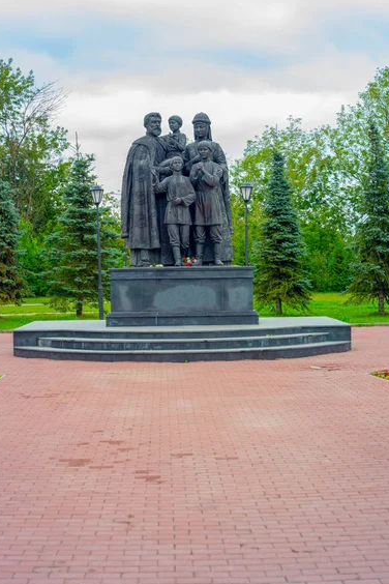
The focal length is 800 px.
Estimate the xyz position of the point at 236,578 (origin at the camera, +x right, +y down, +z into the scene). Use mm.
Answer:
(230, 1568, 4417)

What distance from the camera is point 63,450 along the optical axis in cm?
751

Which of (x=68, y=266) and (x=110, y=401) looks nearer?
(x=110, y=401)

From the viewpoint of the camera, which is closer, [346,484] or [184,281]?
[346,484]

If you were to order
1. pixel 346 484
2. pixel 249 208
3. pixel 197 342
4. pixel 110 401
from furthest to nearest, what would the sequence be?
pixel 249 208
pixel 197 342
pixel 110 401
pixel 346 484

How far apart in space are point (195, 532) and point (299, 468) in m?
1.82

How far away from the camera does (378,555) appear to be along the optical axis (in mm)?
4728

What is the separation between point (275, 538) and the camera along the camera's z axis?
5.03 meters

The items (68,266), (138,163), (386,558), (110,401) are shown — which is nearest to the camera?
(386,558)

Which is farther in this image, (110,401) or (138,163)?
(138,163)

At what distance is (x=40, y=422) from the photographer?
349 inches

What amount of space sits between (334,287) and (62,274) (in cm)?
2036

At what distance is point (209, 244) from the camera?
1748 centimetres

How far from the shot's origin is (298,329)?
1613 centimetres

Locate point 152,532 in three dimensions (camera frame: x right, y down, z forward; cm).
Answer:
(-27, 155, 518)

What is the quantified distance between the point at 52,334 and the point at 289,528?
1159 cm

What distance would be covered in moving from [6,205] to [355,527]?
79.3 ft

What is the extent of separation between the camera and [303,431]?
27.2ft

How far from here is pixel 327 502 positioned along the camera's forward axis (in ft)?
19.0

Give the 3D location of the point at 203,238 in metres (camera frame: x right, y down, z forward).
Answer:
(0.19, -1.14, 17.15)

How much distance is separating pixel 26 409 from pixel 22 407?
177mm

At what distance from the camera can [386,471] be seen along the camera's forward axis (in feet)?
21.8

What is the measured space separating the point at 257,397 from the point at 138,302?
6377 mm
